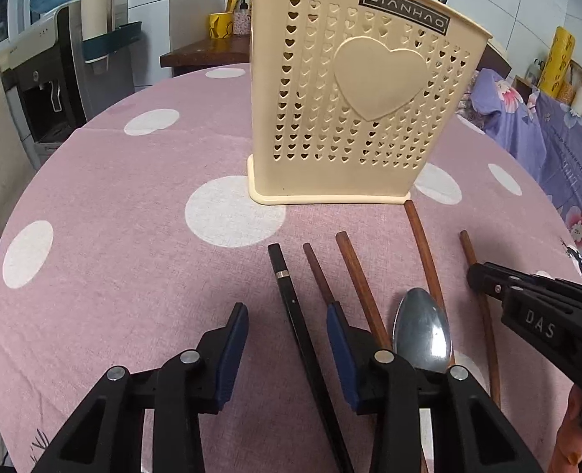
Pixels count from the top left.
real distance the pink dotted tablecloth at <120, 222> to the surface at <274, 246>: 113 mm
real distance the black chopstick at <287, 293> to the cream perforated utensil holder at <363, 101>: 111 mm
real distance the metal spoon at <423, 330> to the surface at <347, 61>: 139 mm
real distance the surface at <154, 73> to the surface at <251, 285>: 821 mm
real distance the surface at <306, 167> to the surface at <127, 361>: 154 mm
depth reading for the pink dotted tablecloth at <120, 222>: 153 mm
